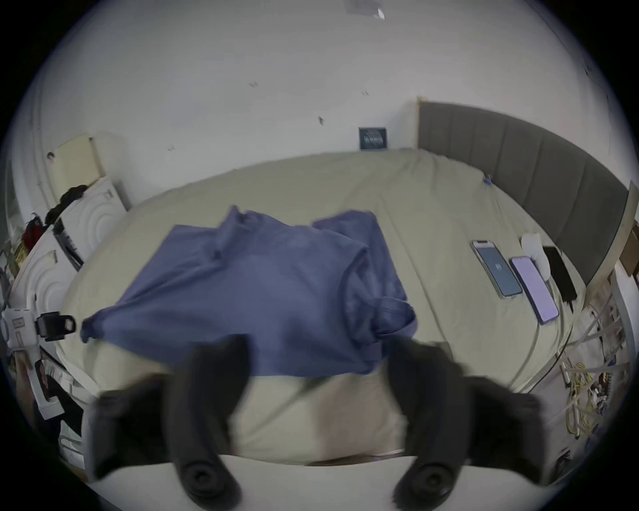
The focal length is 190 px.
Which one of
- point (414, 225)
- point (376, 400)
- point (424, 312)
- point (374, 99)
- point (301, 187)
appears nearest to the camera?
point (376, 400)

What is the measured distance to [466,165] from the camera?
24.61 inches

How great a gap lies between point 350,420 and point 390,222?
0.363 meters

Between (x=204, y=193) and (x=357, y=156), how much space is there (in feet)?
2.422

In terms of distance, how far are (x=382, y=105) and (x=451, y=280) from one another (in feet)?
3.599

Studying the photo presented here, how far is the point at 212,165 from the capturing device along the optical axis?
105.8cm

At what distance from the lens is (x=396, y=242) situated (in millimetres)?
340

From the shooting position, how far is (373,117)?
0.892 m

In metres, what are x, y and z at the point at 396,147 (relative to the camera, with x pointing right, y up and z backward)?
(0.483, 0.684, -1.003)

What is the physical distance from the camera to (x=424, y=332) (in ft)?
0.687

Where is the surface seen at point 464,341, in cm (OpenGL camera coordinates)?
(19.3, -11.5, -18.6)

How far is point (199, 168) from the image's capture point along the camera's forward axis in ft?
3.488

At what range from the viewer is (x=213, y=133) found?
3.011ft

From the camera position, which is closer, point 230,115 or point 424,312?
point 424,312

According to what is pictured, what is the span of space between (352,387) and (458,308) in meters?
0.187

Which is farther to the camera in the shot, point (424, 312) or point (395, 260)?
point (395, 260)

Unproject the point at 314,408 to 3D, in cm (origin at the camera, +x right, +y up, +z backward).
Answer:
(-0.6, -16.7, -16.2)

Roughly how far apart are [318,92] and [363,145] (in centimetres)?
42.5

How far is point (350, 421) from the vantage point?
148 mm

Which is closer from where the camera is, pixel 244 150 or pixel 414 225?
pixel 414 225

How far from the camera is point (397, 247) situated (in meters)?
0.331

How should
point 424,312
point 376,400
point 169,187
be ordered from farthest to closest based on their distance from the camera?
point 169,187 → point 424,312 → point 376,400

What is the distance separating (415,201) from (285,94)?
0.959m
